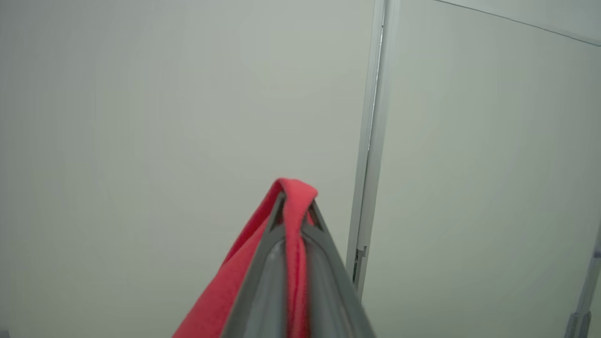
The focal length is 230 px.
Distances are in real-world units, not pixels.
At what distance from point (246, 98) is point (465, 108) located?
2.110ft

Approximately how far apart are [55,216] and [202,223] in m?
0.365

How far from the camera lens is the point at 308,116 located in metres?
0.626

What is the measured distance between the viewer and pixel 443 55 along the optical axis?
0.650 meters

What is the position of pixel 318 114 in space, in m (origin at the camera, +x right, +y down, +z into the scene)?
(0.048, -0.175, 0.629)

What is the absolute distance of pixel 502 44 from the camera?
670 mm

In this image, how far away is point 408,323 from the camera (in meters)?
0.748

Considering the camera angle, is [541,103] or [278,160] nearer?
[278,160]

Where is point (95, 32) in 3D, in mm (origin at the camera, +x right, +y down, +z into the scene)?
(-491, -349, 523)

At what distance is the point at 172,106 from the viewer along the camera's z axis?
1.875 ft

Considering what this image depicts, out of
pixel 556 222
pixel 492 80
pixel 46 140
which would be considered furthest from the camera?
pixel 556 222

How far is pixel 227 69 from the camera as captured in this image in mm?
581

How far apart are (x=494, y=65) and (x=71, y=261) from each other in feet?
4.332

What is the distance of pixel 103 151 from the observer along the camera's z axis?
55.6 centimetres

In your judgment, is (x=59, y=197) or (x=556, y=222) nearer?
(x=59, y=197)

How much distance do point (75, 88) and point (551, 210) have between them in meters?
1.506

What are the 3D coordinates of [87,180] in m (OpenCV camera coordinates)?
(-0.534, 0.007, 0.556)

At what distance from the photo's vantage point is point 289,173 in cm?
63.7

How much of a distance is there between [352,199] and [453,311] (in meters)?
0.549

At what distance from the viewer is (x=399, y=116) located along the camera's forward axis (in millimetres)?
658

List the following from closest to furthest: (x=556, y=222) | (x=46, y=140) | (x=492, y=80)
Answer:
(x=46, y=140) → (x=492, y=80) → (x=556, y=222)

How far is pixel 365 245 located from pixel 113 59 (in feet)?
2.730
